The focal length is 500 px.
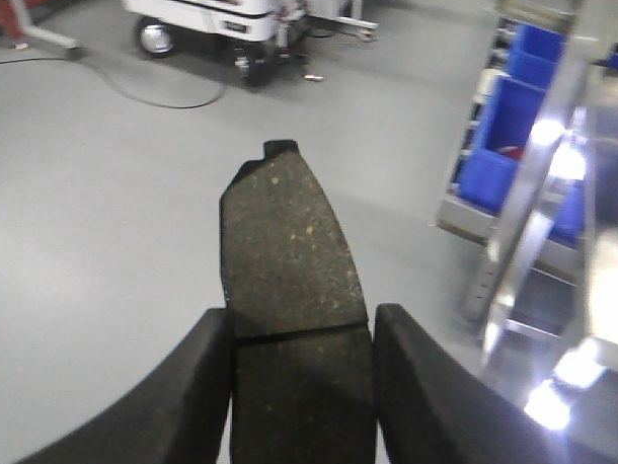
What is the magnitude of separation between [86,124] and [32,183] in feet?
1.162

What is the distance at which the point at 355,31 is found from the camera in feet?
8.009

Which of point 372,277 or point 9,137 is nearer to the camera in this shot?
point 372,277

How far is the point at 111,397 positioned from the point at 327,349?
120.9 centimetres

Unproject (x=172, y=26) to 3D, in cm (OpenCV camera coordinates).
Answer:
(-59.6, -89.9, 216.2)

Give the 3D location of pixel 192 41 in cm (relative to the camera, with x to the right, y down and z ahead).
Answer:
(-52.7, -86.9, 224.5)

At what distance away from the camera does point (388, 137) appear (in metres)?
1.901

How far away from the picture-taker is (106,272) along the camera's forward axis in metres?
1.405

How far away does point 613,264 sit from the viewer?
497 mm

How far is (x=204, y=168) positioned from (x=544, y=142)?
114.5 centimetres

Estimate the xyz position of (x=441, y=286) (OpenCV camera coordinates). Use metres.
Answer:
(0.372, 0.152, 1.421)

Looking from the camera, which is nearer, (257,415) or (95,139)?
(257,415)

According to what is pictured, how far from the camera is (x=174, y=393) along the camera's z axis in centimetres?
8.0

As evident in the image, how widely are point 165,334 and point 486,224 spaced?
2.708 ft

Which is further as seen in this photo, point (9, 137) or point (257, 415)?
point (9, 137)

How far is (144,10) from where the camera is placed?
6.662 feet

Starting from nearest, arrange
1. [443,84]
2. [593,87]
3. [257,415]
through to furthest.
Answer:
1. [257,415]
2. [593,87]
3. [443,84]

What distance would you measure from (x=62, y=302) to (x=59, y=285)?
0.064 m

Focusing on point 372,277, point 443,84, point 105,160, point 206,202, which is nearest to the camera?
point 372,277

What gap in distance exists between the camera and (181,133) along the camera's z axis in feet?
6.128

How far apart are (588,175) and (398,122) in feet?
4.639

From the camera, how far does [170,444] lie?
2.71 inches

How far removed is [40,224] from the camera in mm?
1522
